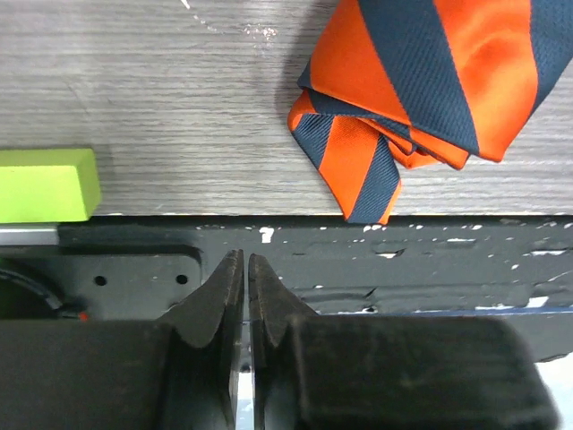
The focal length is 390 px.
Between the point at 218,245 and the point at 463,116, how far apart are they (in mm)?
124

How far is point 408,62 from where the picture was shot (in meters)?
0.12

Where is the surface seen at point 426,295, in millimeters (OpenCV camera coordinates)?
(82, 47, 235)

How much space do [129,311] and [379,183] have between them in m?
0.14

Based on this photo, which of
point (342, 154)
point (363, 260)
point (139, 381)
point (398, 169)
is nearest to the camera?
point (139, 381)

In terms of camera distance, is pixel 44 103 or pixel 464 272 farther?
pixel 464 272

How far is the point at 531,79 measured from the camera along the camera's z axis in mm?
127

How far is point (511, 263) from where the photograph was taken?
0.23 metres

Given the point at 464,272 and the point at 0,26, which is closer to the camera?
the point at 0,26

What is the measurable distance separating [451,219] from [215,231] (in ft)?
0.41

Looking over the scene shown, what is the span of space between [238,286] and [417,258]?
140 mm

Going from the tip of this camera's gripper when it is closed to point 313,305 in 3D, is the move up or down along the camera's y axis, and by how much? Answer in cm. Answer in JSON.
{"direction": "down", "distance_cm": 3.3}

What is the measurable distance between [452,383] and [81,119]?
169 mm

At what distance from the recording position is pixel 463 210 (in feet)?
0.69

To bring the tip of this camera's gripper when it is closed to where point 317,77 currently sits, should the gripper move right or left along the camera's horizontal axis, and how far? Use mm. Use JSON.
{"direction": "right", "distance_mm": 27}

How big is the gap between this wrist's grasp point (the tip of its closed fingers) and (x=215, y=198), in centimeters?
4.9

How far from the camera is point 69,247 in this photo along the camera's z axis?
0.598ft

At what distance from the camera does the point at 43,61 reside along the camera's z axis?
144mm

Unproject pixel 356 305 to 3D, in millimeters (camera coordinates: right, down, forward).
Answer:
(40, 52, 229)

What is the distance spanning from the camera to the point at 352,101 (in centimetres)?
12.4

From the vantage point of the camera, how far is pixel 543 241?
231mm

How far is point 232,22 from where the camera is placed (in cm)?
15.1

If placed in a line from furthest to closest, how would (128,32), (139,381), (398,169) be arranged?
(398,169) > (128,32) > (139,381)

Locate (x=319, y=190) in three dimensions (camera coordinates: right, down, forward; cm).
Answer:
(1.6, -1.2, 19.2)

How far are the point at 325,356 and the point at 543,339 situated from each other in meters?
0.29

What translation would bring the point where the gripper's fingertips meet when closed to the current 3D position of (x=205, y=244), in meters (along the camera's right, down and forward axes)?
(-0.025, -0.004, 0.046)

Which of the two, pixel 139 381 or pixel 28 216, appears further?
pixel 28 216
